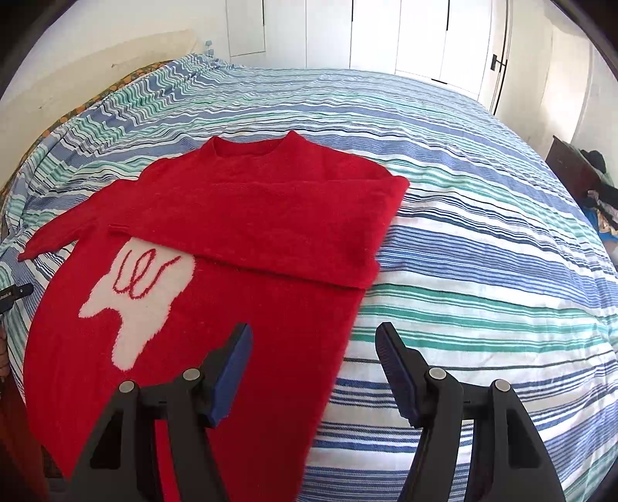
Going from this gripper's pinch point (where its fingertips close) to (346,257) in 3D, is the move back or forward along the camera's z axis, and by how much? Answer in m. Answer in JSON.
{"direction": "forward", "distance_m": 0.045}

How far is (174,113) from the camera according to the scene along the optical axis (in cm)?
55.5

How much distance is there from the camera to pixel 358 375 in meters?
0.13

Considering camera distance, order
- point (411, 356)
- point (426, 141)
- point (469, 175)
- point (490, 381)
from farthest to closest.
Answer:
point (426, 141) → point (469, 175) → point (490, 381) → point (411, 356)

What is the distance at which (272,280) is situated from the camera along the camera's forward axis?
165 millimetres

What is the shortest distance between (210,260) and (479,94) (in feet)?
8.05

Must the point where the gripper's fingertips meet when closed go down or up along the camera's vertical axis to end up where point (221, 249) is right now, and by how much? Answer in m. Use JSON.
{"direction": "up", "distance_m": 0.049}

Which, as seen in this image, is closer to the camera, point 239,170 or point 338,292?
point 338,292

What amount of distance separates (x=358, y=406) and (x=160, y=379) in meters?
0.12

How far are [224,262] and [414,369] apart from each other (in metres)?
0.15

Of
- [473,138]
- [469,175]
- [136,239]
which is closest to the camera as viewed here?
[136,239]

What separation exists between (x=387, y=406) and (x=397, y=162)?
273 mm

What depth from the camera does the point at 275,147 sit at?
29.9 cm

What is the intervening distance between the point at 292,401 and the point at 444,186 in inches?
10.62

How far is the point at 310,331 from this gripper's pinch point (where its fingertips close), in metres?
0.01

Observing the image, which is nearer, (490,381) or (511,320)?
(490,381)

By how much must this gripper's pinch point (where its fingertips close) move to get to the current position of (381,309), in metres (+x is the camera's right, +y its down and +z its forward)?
(0.045, -0.006, 0.023)

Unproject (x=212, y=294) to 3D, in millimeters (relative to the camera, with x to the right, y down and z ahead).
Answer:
(-70, 21, 157)

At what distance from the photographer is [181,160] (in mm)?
312

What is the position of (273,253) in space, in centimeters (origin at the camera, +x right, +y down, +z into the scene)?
(-2.9, -0.8, 18.1)

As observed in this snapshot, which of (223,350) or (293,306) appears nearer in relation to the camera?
(223,350)

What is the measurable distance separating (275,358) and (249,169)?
229mm

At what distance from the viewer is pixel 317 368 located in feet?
0.41

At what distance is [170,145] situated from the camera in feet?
1.25

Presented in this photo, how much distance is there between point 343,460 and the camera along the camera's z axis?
0.308 feet

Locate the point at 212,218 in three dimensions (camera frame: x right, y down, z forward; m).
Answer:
(-0.091, -0.042, 0.202)

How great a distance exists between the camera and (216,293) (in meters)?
0.16
